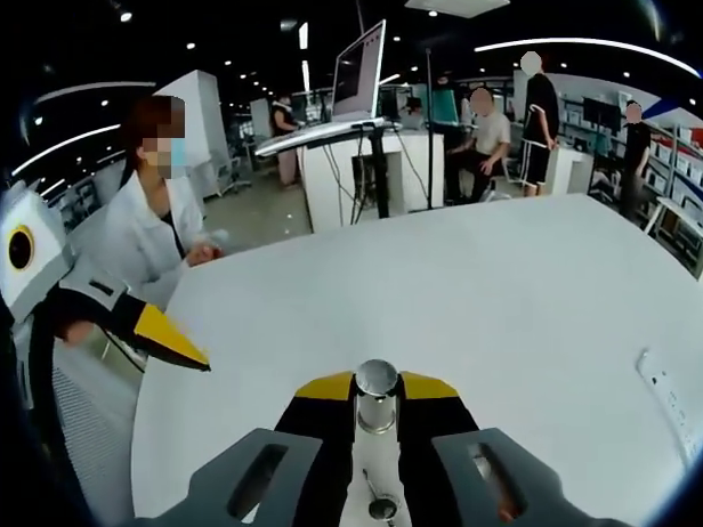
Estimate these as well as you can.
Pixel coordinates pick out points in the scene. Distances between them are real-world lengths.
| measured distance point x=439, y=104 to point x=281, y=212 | 2.03 meters |
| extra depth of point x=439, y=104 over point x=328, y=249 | 0.95 meters |
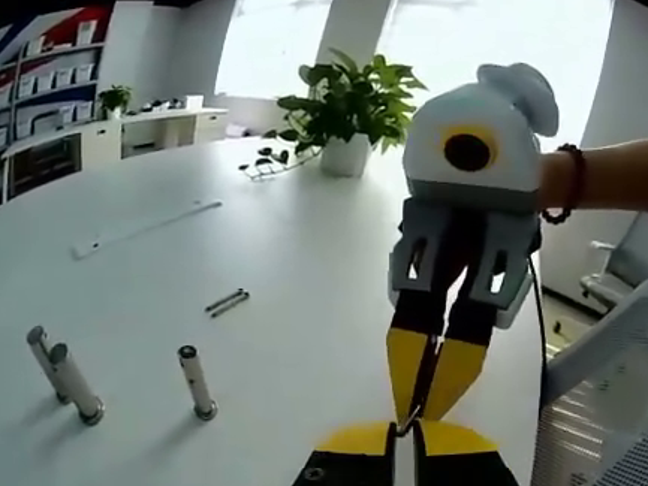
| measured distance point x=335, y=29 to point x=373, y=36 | 0.44 meters |
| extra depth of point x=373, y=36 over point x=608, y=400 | 2.27 meters |
